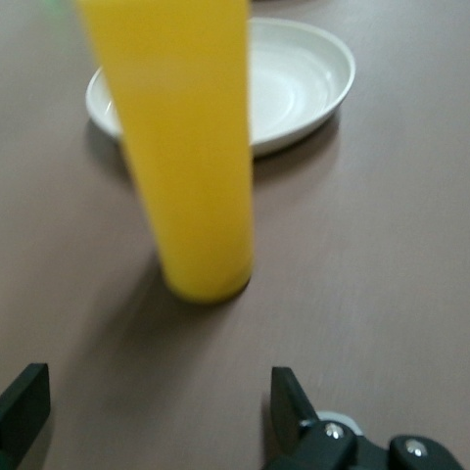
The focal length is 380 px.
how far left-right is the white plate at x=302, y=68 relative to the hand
right: 10.4 centimetres
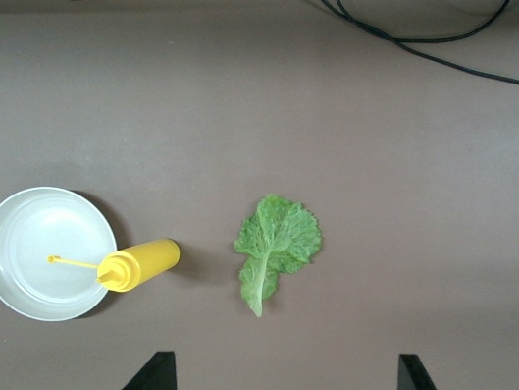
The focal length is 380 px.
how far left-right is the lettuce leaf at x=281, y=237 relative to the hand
left: 3.5 centimetres
